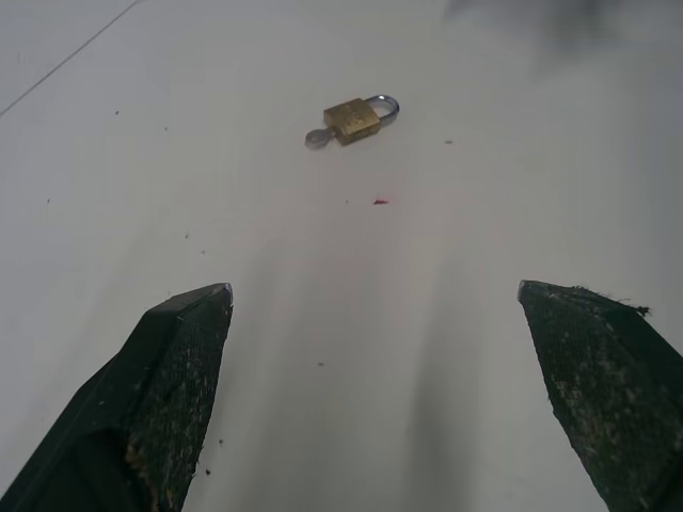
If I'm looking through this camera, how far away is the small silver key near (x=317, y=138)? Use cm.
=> Roughly 22.4 cm
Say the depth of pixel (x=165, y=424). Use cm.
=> Roughly 6.6 cm
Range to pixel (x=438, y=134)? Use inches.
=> Roughly 8.9 in
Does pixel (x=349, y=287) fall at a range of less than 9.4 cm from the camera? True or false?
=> False
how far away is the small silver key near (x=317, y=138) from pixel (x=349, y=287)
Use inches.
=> Roughly 3.6 in
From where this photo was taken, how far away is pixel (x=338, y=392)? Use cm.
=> Roughly 15.3 cm
